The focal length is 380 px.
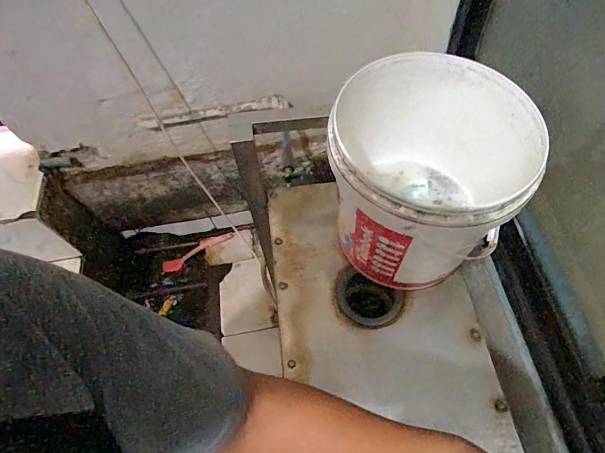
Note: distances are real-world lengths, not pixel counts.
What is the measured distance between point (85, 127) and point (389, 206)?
993 mm

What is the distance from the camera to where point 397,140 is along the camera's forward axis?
739 millimetres

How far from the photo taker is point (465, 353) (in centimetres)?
65.5

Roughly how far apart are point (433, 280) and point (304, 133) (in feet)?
2.35

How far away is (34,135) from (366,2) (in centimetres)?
96.3

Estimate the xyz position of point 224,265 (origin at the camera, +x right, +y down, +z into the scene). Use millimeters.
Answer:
(-318, 161, 1627)

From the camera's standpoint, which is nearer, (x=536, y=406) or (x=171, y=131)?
(x=536, y=406)

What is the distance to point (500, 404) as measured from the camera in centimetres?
61.4

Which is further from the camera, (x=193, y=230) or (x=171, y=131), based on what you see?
(x=193, y=230)

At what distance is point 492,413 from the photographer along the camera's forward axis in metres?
0.61

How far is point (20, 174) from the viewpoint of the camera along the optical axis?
1247 mm

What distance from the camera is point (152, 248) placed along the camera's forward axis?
1.62 meters

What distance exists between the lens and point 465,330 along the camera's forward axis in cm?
66.7

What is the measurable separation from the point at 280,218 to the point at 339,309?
0.767 feet

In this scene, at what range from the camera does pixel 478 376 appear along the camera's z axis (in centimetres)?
63.8

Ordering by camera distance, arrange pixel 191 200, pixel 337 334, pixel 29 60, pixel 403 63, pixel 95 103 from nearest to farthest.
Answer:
pixel 403 63, pixel 337 334, pixel 29 60, pixel 95 103, pixel 191 200

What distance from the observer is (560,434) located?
24.04 inches

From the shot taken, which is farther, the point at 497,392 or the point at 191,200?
the point at 191,200

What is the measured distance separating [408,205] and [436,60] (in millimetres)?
279

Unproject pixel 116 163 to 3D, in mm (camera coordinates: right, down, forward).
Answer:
(-566, -195, 1242)

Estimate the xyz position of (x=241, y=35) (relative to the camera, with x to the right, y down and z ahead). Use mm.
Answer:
(-142, -459, 942)

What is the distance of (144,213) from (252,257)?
1.390ft

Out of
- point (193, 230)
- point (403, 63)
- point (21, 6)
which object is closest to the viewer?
point (403, 63)
